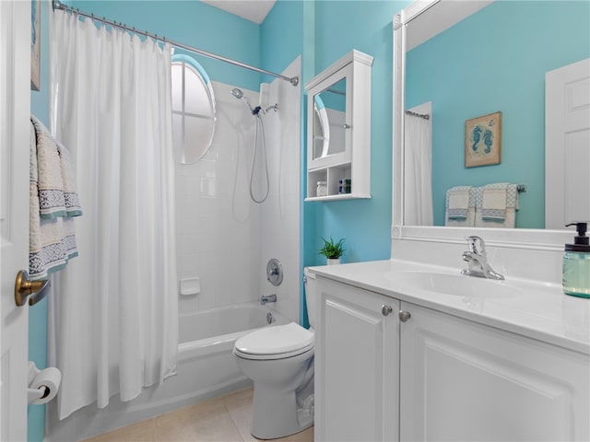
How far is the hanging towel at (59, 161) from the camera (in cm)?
87.4
